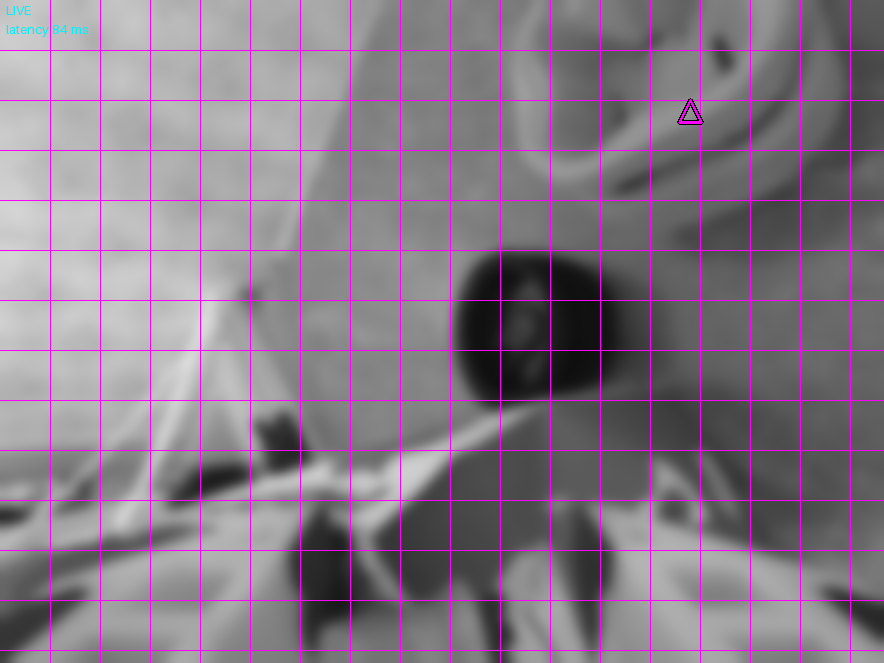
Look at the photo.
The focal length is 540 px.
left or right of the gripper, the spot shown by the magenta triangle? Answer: Right
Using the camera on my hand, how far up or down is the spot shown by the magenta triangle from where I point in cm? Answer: Up 5.9 centimetres
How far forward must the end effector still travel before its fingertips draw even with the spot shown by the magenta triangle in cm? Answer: ~12.0 centimetres
